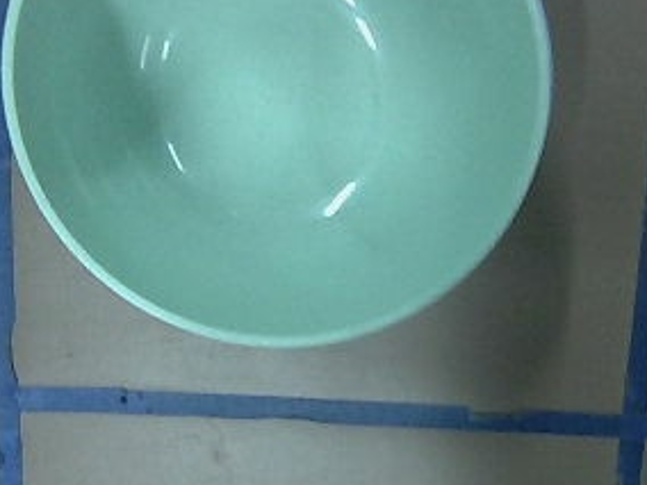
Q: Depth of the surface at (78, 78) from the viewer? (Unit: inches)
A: It's roughly 13.3 inches from the lens.
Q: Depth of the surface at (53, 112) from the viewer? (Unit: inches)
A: It's roughly 12.8 inches from the lens.
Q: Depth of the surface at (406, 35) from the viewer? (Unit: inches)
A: It's roughly 14.4 inches from the lens.
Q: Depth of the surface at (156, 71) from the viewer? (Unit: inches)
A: It's roughly 14.5 inches from the lens.
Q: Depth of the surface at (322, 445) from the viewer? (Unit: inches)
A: It's roughly 16.0 inches from the lens.
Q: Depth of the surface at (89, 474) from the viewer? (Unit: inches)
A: It's roughly 16.4 inches from the lens.
